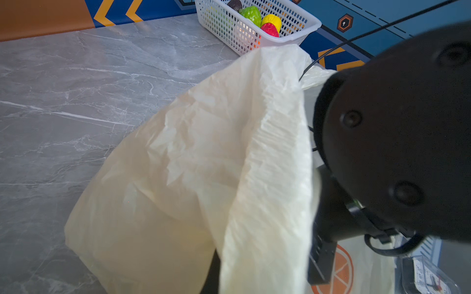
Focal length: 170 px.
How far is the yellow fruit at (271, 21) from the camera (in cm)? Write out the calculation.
Actual size ≈ 6.1 cm
Endpoints: (263, 18), (281, 26)
Size in pixels = √((281 − 263)² + (26 − 18)²) = 20 px
Depth = focal length × actual size / size in pixels = 170 × 6.1 / 20 = 51.9 cm
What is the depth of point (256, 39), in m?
0.41
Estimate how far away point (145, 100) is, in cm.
34.2
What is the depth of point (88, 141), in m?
0.27
